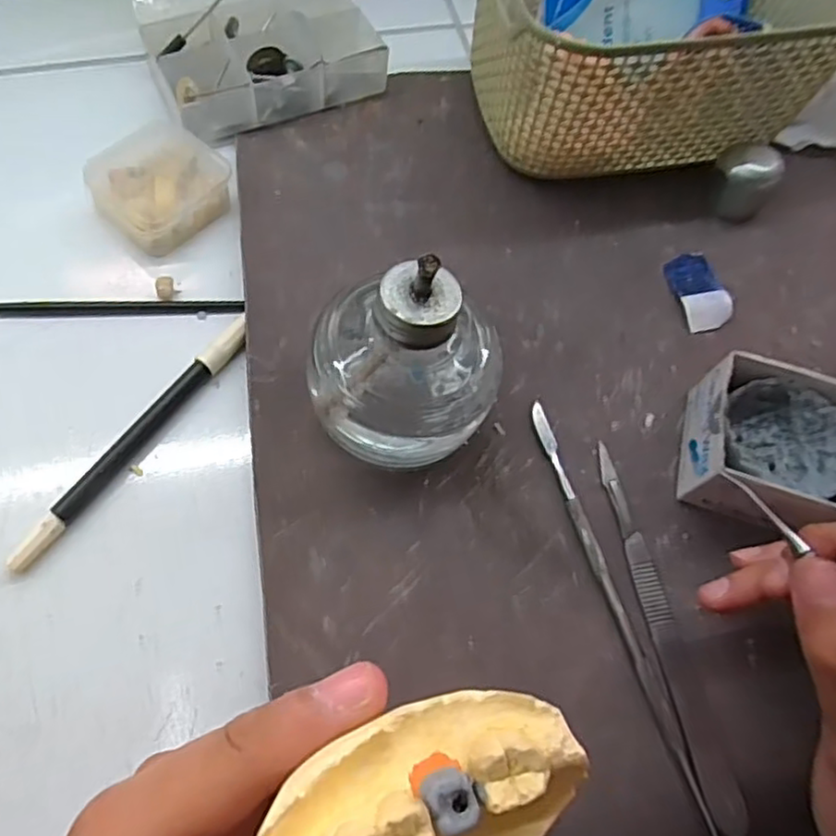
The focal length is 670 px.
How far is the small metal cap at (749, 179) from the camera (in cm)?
33.1
